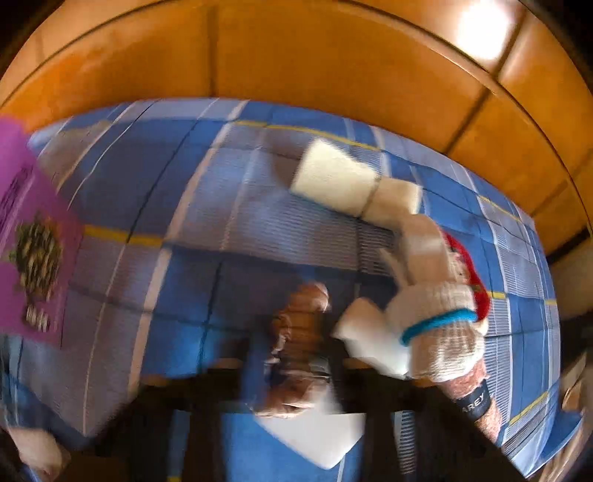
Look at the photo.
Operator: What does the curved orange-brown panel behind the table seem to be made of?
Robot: It seems to be made of polished, varnished wood.
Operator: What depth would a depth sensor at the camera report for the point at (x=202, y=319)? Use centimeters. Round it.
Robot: 13cm.
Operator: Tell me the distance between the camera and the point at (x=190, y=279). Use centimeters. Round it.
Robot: 14cm.
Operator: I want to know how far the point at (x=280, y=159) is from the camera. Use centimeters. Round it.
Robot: 20cm.
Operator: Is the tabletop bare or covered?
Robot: It is covered with a blue checked cloth.
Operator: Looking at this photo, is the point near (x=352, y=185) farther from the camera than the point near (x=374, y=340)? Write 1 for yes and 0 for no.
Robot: 1
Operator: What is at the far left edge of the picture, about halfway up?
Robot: It is a purple package with a printed picture on its side.
